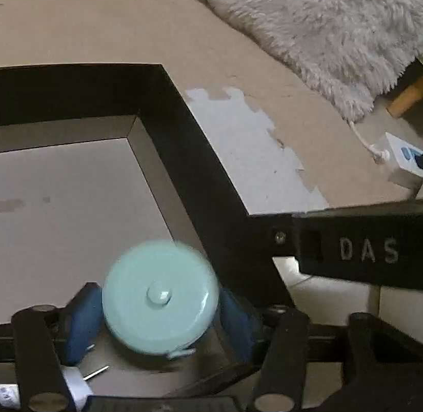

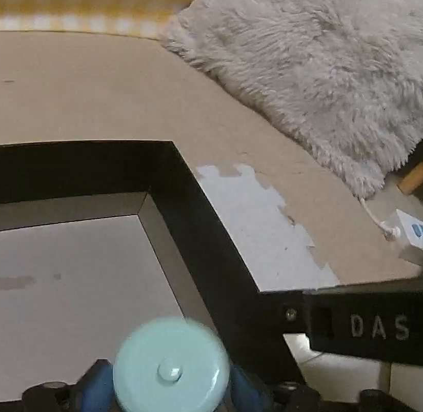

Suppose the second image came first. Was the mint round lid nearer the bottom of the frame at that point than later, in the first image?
yes
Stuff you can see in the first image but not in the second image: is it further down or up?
down
